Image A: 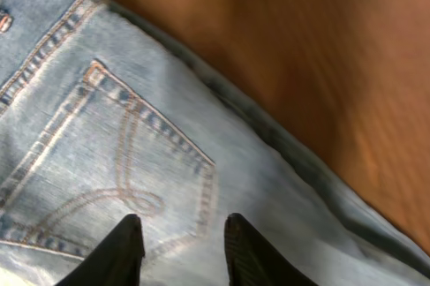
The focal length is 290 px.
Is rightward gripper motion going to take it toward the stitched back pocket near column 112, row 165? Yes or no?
No
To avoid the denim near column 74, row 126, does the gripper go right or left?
Right
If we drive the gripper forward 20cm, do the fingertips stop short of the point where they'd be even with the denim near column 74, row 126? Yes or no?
No
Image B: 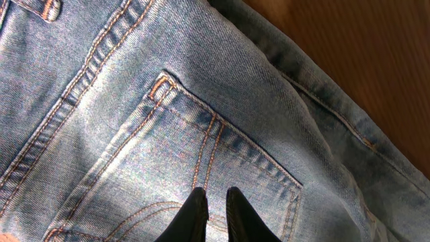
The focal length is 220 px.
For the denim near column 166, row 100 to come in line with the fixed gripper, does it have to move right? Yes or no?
Yes
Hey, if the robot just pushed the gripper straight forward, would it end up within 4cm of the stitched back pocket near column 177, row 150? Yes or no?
Yes
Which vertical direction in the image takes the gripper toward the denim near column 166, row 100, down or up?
Up
